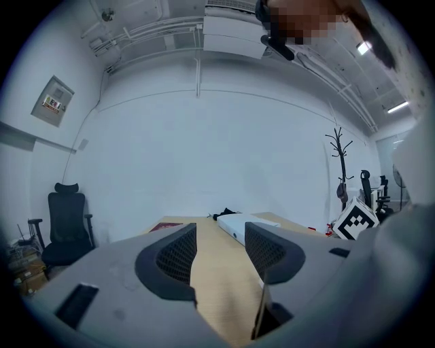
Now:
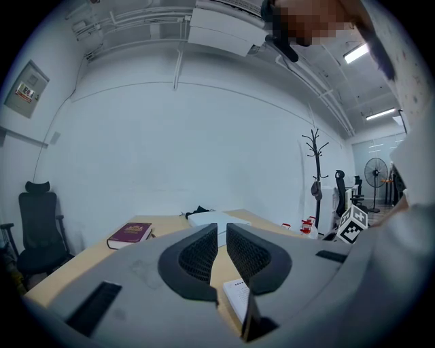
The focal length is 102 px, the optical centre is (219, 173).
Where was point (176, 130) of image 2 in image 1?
[202, 136]
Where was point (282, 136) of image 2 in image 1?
[305, 137]
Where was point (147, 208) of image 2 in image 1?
[175, 209]
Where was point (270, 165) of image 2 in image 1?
[294, 167]
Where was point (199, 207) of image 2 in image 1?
[226, 209]
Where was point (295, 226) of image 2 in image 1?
[320, 230]
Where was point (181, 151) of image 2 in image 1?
[208, 156]
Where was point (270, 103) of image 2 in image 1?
[290, 104]
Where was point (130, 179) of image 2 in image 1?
[160, 182]
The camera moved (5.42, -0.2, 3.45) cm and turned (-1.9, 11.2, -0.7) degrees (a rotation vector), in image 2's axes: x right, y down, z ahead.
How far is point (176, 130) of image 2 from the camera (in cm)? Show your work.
Same point in image 1: (202, 136)
Lens distortion: small
With the camera's turn undone = (202, 136) rotated by (1.9, -11.2, 0.7) degrees = (181, 130)
Parallax in x = 181 - 176 = 5 px, too small to triangulate
Depth ≈ 84.2 cm
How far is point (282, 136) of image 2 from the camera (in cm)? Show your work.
Same point in image 1: (305, 137)
Lens distortion: too large to triangulate
Depth ≈ 121.9 cm
